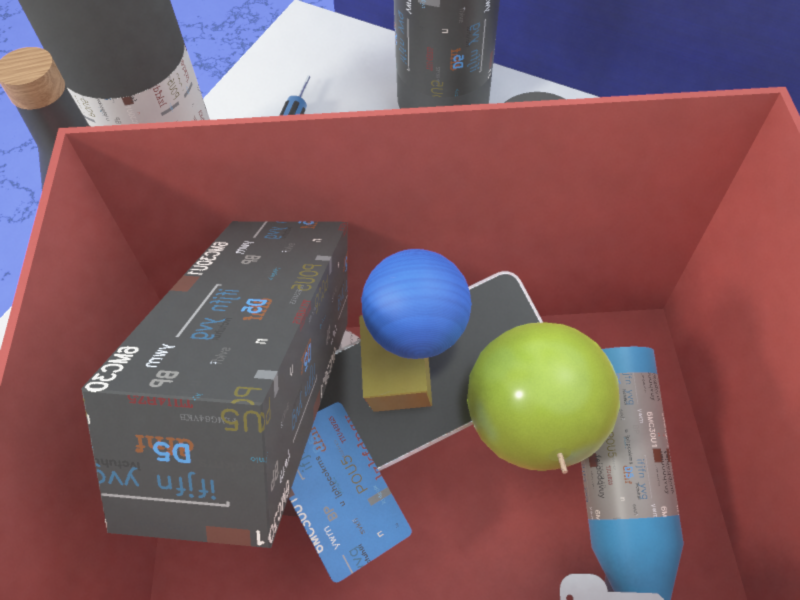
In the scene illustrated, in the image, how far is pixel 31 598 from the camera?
0.317m

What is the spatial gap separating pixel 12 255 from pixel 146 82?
1508 mm

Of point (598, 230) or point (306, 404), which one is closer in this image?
point (306, 404)

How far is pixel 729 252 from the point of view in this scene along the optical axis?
0.450 metres

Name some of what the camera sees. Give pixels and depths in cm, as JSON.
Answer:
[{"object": "box", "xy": [222, 386], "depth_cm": 27.9}]

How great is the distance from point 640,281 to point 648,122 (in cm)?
16.4

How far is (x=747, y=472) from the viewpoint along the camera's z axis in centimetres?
44.4

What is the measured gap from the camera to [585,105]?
38.2 cm

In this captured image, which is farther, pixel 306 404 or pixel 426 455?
pixel 426 455

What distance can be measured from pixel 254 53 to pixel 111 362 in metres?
0.524

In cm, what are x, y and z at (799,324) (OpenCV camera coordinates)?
(20.5, 1.3, 37.7)

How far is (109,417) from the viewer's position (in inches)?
10.96

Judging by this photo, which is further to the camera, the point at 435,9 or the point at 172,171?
the point at 435,9

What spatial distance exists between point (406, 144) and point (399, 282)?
8.8cm

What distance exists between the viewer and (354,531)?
40.2cm

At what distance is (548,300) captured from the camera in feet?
1.792

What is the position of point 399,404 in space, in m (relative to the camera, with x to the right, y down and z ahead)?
(0.000, 0.059, 0.411)

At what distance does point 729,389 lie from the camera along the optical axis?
0.461 meters
